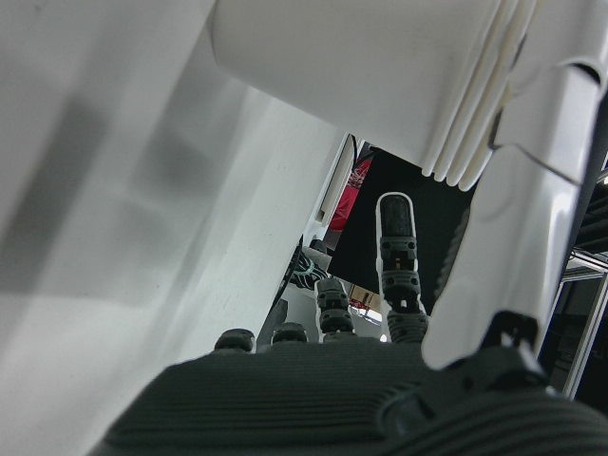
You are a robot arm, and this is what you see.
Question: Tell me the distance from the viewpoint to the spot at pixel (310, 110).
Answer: 0.197 m

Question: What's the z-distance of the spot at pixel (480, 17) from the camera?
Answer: 0.143 m

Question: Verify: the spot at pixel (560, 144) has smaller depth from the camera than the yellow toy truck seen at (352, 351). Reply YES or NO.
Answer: Not in the image

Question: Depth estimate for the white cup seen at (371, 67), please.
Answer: 0.163 m

